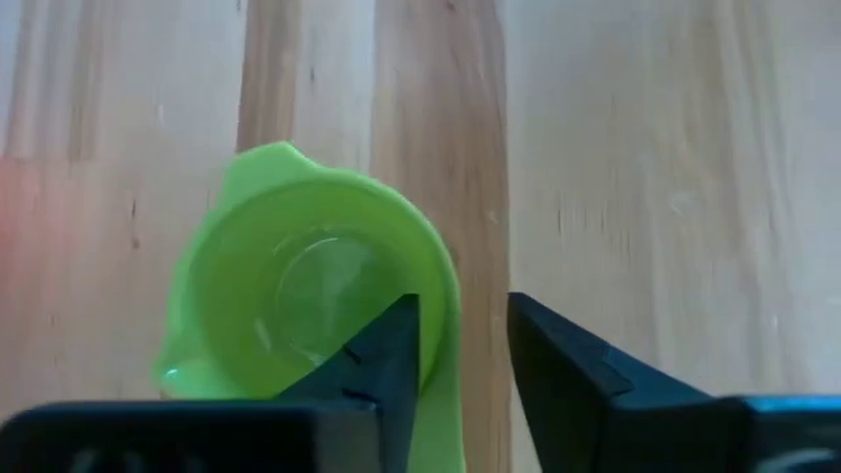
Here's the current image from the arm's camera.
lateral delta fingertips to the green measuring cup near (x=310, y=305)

Just about 4.5 cm left.

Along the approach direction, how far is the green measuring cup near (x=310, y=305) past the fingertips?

The green measuring cup near (x=310, y=305) is 1.3 cm ahead.

